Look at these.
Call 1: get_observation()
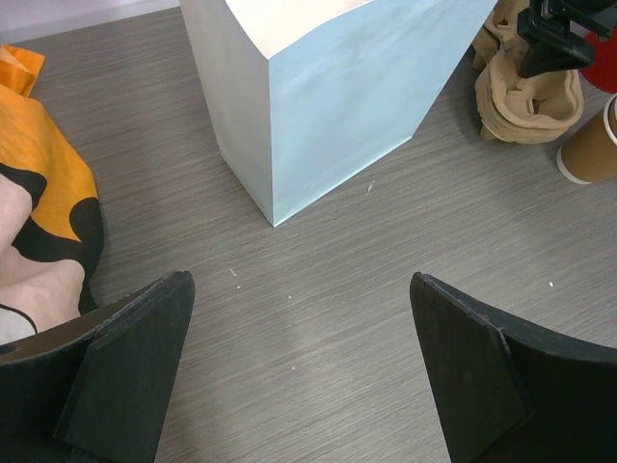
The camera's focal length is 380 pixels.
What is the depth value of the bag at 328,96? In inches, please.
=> Around 9.6 in
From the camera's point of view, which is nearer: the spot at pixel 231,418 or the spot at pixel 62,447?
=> The spot at pixel 62,447
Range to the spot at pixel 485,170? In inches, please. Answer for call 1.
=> Around 18.7 in
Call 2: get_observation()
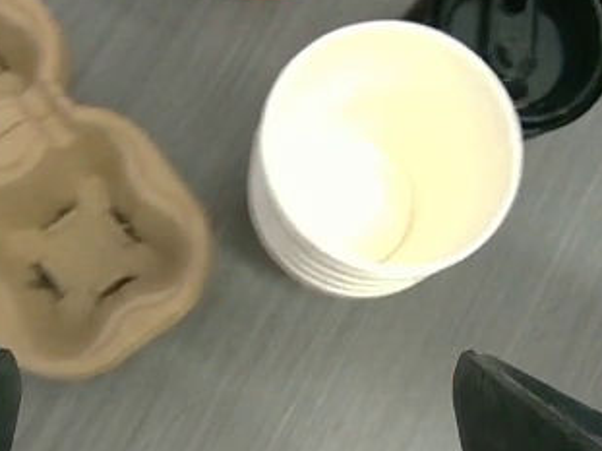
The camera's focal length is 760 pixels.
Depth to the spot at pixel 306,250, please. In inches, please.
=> Around 10.3 in
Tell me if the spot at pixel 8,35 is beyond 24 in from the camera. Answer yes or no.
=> No
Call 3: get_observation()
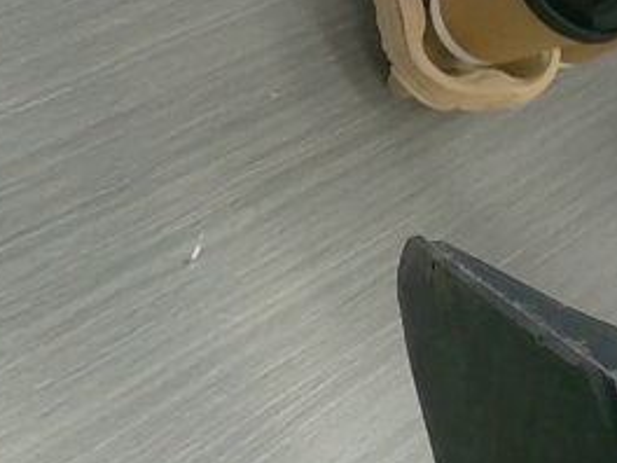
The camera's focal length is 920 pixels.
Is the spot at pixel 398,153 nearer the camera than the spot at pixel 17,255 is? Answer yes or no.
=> No
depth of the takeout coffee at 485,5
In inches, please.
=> Around 19.5 in
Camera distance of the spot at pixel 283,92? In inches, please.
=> Around 22.0 in
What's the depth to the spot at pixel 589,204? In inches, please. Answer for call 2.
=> Around 16.5 in
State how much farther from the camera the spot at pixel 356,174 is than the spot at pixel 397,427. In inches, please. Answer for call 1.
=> Around 2.8 in
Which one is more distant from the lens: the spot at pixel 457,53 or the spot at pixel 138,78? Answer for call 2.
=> The spot at pixel 138,78
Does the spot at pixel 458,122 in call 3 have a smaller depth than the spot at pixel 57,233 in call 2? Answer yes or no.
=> No
